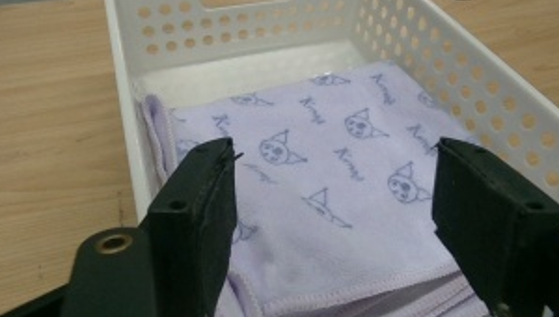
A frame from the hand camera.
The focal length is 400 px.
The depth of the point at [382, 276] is 19 cm.
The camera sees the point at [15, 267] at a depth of 22 cm.
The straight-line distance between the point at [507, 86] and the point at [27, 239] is 29 cm.
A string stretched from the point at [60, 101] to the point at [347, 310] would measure 26 cm.
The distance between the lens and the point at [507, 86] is 22 cm.
